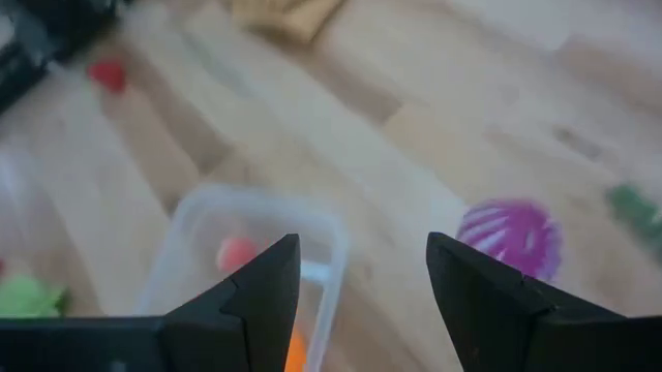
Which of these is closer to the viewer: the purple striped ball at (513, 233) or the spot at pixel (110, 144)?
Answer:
In the comparison between the purple striped ball at (513, 233) and the spot at pixel (110, 144), the closer to the camera is the purple striped ball at (513, 233).
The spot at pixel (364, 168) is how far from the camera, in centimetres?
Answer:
From where the picture was taken, the spot at pixel (364, 168) is about 25.9cm away.
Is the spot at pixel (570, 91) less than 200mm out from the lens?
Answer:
no
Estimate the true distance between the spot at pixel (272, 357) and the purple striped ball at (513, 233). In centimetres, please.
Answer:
In the real scene, the spot at pixel (272, 357) and the purple striped ball at (513, 233) are separated by 14.6cm, point to point.
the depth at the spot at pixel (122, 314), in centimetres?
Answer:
The distance between the lens and the spot at pixel (122, 314) is 26.9cm.
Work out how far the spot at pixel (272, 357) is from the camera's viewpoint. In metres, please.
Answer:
The z-distance from the camera to the spot at pixel (272, 357) is 0.075m.
